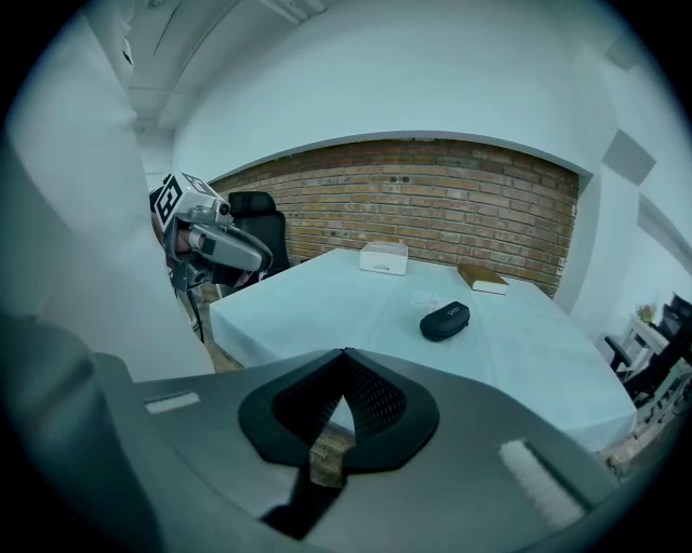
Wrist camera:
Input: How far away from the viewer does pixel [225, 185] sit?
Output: Approximately 153.8 centimeters.
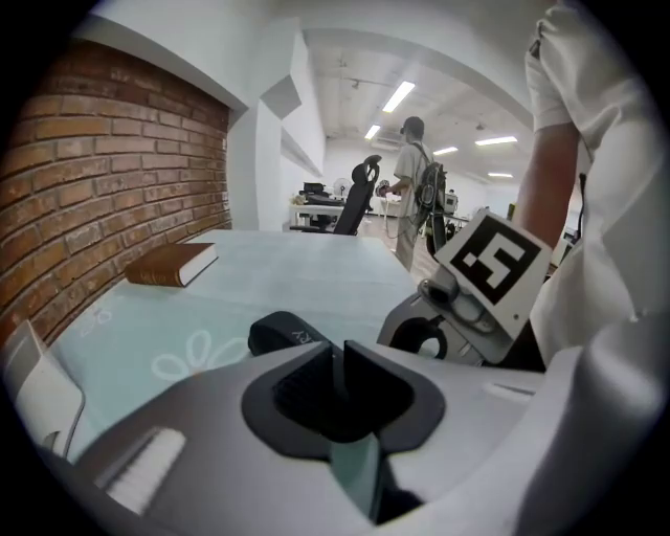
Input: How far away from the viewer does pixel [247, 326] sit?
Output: Approximately 21.5 centimeters.
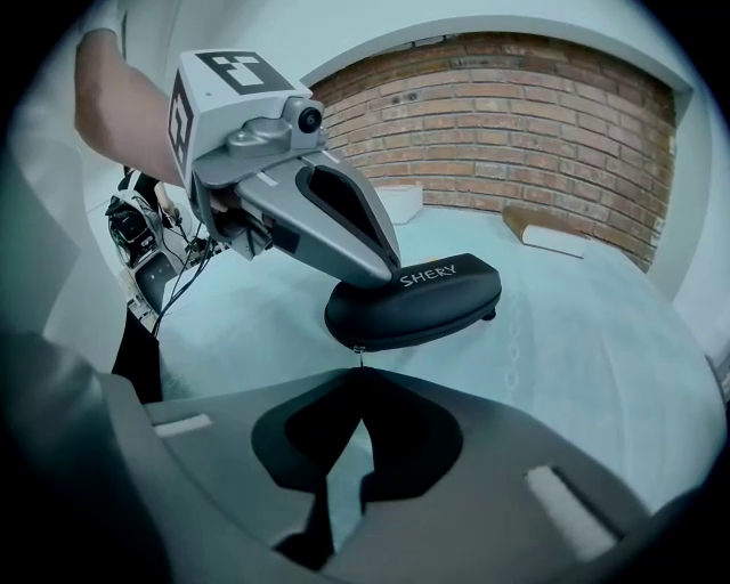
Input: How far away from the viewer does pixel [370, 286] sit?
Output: Approximately 10.9 centimeters.
